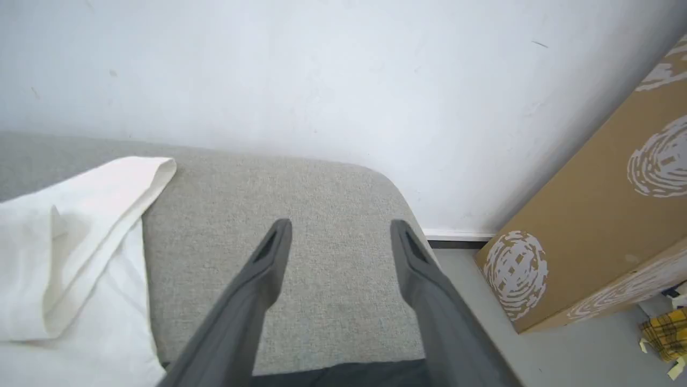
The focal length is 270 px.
What distance is the point at column 330, row 42 from the camera at (mm)?
Close to 383 mm.
How far is the brown box at column 590, row 226 from me, looking through this camera (mm)?
Close to 532 mm.
is the point at column 400, row 310 more distant from the lens than the point at column 66, row 100
True or false?
false
